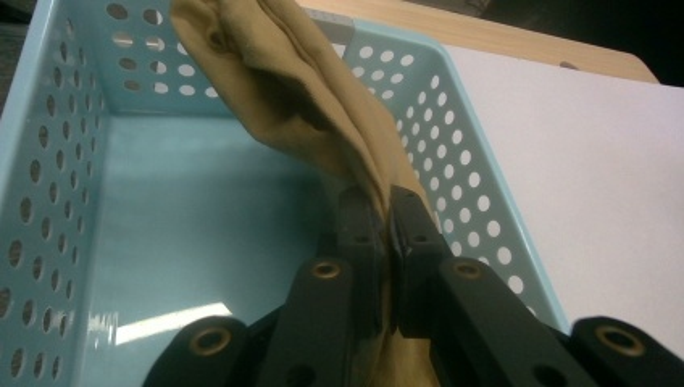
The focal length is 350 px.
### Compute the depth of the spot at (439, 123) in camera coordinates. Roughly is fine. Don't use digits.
Twenty-three centimetres

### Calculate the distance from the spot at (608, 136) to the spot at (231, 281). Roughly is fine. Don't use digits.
Forty-seven centimetres

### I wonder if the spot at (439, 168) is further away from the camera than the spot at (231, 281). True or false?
True

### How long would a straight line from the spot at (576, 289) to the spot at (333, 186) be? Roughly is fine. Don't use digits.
Twenty-seven centimetres

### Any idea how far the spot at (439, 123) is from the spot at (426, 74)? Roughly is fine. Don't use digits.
Four centimetres

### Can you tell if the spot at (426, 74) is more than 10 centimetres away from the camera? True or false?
True

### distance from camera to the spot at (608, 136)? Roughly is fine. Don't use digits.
Forty-three centimetres

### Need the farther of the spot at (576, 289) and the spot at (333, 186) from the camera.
The spot at (576, 289)

